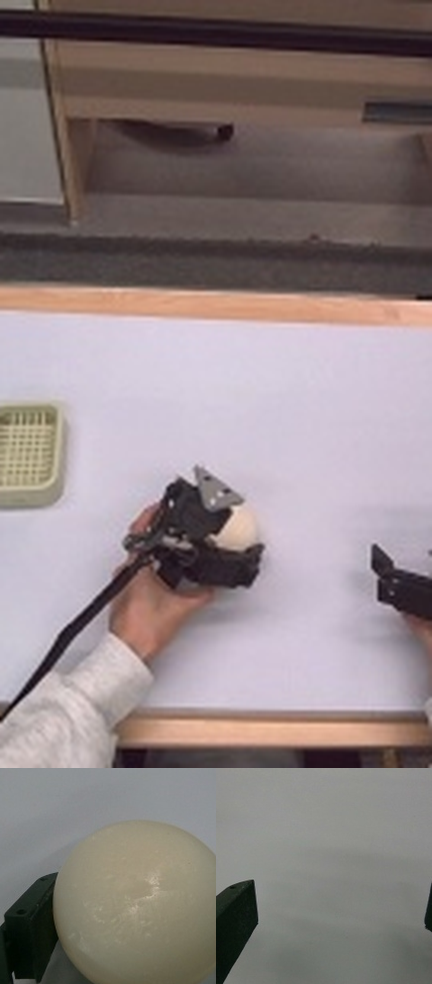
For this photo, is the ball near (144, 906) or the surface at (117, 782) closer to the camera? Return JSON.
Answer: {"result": "ball near (144, 906)"}
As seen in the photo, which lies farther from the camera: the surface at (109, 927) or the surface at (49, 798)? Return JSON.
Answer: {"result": "surface at (49, 798)"}
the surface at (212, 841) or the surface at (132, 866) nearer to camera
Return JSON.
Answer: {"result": "surface at (132, 866)"}
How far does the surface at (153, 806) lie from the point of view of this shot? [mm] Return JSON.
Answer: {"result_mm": 134}
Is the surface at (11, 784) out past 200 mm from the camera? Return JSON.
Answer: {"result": false}
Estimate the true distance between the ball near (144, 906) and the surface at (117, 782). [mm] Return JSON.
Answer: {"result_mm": 105}
